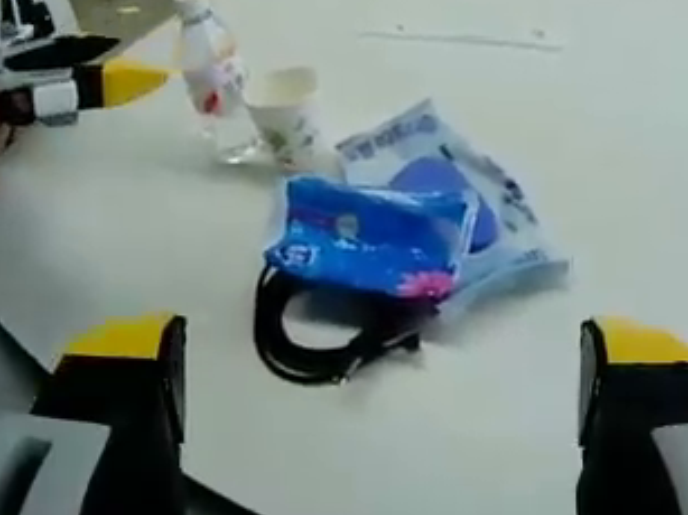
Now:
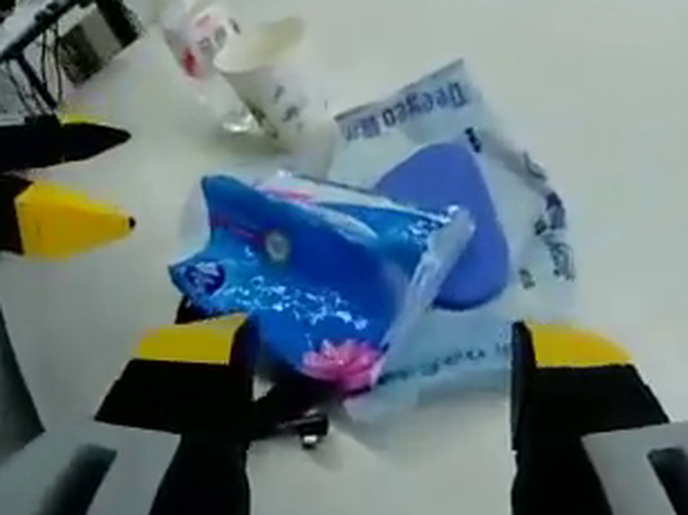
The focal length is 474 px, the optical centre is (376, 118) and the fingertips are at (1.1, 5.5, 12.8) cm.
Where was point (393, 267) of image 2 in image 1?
[446, 221]
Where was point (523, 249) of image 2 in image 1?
[502, 212]
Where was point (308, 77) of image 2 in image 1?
[321, 113]
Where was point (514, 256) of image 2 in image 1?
[498, 217]
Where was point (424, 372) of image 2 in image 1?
[475, 284]
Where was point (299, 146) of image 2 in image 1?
[305, 169]
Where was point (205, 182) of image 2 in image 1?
[290, 184]
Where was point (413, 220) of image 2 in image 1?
[444, 198]
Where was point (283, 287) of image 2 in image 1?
[362, 250]
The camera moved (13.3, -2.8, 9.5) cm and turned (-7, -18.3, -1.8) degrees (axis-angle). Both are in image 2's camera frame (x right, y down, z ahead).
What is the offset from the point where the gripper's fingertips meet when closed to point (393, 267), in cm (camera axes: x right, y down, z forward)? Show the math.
Match in image 1: (446, 221)
Lens distortion: small
Without the rotation = (446, 221) rotated by (7, 18.3, 1.8) degrees = (608, 174)
Disparity in x = 608 - 393 = 215 px
Pixels from centre = 608 - 376 = 232 px
Depth = (focal length * move right - pixels from centre * move ahead) / disparity = (474 * 13.3 - 232 * 9.5) / 215 = (6304.2 - 2204) / 215 = 4100.2 / 215 = 19.1 cm
Right of the camera ~ 0.7 cm
Down from the camera ~ 6.3 cm
From the fingertips = (right, down, depth) - fingertips = (0.7, 6.3, 19.1) - (1.1, 5.5, 12.8) = (-0.4, 0.8, 6.3) cm
Is that point where the fingertips would close? no
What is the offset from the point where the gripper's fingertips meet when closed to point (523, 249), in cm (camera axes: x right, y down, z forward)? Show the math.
Match in image 1: (502, 212)
Lens distortion: small
Without the rotation = (502, 212) rotated by (7, 18.3, 1.8) degrees = (679, 169)
Disparity in x = 679 - 523 = 156 px
Pixels from centre = 679 - 376 = 303 px
Depth = (focal length * move right - pixels from centre * move ahead) / disparity = (474 * 13.3 - 303 * 9.5) / 156 = (6304.2 - 2878.5) / 156 = 3425.7 / 156 = 22.0 cm
Right of the camera ~ 7.2 cm
Down from the camera ~ 6.5 cm
From the fingertips = (right, down, depth) - fingertips = (7.2, 6.5, 22.0) - (1.1, 5.5, 12.8) = (6.1, 1.0, 9.2) cm
Is that point where the fingertips would close? no
